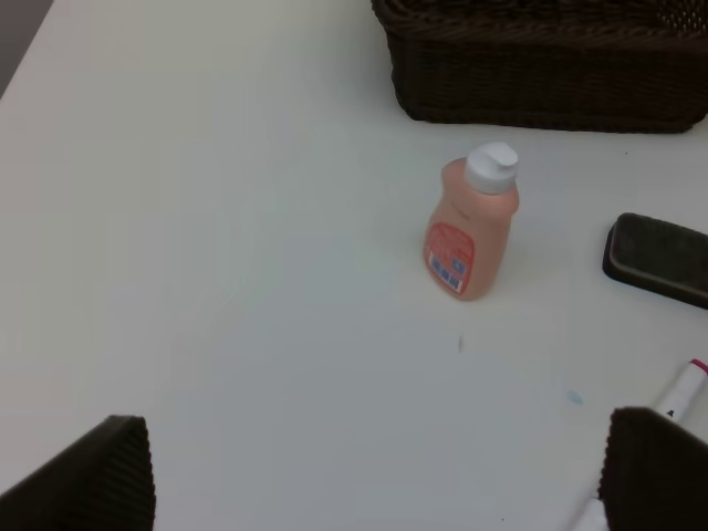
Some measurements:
[request] tcp to the pink bottle along the approach axis, how far
(a) 0.24 metres
(b) 0.55 metres
(c) 0.83 metres
(d) 0.36 metres
[reply] a
[request] Does reaching the eraser mean moving the hand left or right?
(a) right
(b) left
[reply] a
[request] How far left or right should I steer the arm to line up with the pink bottle?
(a) 0.06 metres left
(b) 0.06 metres right
[reply] b
